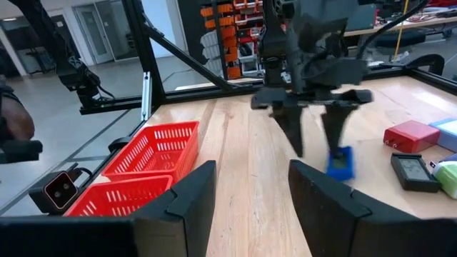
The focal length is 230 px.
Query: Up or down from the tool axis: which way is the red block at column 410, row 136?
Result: down
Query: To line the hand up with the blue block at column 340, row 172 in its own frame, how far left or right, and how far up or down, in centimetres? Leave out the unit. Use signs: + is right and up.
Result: 13.8, -10.7
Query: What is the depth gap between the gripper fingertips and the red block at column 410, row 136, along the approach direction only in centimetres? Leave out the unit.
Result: 21.7
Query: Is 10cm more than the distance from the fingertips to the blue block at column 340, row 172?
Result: no
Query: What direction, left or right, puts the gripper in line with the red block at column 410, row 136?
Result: right
